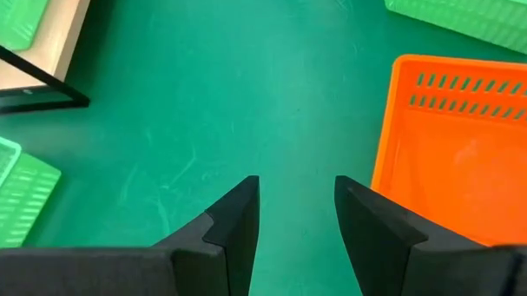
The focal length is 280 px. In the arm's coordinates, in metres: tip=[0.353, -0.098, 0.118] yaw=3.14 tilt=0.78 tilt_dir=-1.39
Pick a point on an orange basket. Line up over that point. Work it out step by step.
Orange basket: at (465, 148)
Spot straight below the gripper: (312, 228)
Offset right in the image ≈ 0.118 m
Offset up in the image ≈ 0.053 m
Image right, in the arm's axes = (cos(yaw), sin(yaw)) = (cos(3.14), sin(3.14)) = (-1.000, 0.002)
Image up, in the arm's axes = (-sin(yaw), cos(yaw)) = (-0.002, -1.000)
Move = offset right × image right + offset up × image up = 0.118 × (-1.000, 0.002) + 0.053 × (-0.002, -1.000) = (-0.118, -0.053) m
Goal = tip + move = (0.353, -0.098) + (-0.118, -0.053) = (0.235, -0.151) m
Distance to move = √((-0.118)² + (-0.053)²) = 0.129 m
Lined up before moving (within 0.02 m)? 0.129 ≥ 0.02, so no
